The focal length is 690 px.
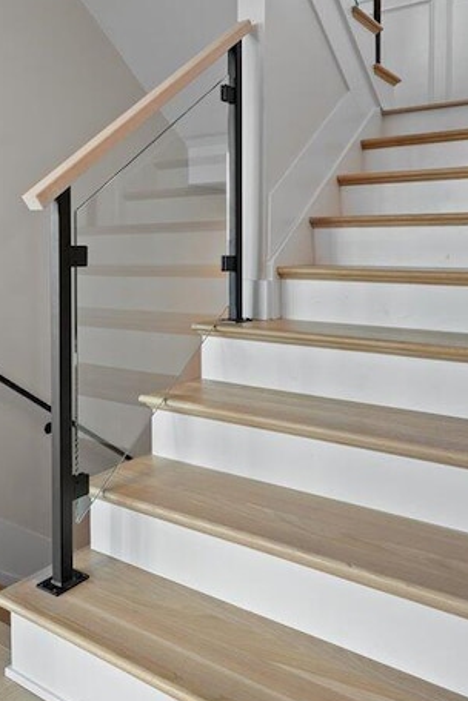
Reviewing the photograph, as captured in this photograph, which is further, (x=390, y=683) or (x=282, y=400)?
(x=282, y=400)

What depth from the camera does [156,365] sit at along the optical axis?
78.1 inches

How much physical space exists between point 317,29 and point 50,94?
4.14ft

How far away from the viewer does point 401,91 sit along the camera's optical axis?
3.91 m

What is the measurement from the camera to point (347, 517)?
5.05 ft

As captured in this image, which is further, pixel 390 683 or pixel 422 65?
pixel 422 65

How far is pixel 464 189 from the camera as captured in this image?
233cm

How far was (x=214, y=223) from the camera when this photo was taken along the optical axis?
219 cm

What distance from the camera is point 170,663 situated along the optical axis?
4.41 ft

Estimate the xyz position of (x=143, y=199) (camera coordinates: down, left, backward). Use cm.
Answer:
(-41, 24, -181)

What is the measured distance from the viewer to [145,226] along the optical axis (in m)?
1.84

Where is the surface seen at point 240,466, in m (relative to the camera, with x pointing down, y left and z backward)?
(0.29, -0.02, -1.79)

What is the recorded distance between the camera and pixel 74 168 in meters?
1.53

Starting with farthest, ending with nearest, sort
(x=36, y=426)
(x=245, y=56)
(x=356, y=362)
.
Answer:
(x=36, y=426)
(x=245, y=56)
(x=356, y=362)

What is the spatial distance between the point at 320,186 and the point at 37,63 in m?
1.42

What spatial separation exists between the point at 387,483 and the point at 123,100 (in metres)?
2.60

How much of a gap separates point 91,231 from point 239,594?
0.88 m

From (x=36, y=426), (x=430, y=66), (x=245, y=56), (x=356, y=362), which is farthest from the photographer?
(x=430, y=66)

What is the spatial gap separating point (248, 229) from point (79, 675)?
55.2 inches

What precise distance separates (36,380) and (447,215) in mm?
1894

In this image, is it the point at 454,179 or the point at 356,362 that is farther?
the point at 454,179

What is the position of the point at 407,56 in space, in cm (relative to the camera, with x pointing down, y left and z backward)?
(-172, -101, -384)

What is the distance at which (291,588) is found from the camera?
142 centimetres
